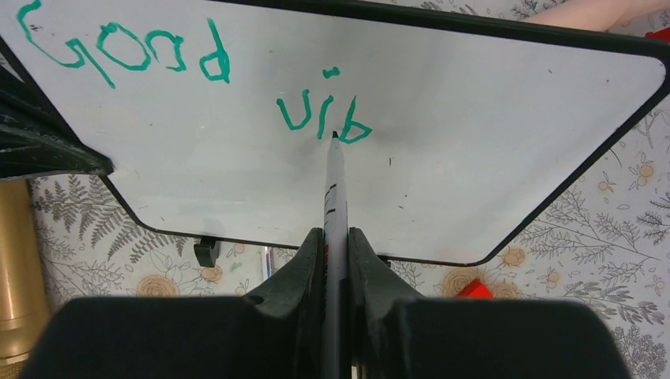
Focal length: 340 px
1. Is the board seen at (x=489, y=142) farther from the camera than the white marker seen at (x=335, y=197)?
Yes.
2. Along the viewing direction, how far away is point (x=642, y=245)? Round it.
Roughly 33 cm.
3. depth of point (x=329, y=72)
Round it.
Roughly 15 cm.
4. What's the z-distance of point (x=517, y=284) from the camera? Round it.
Roughly 33 cm.
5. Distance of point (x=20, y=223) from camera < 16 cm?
No.
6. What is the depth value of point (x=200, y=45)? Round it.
Roughly 14 cm.
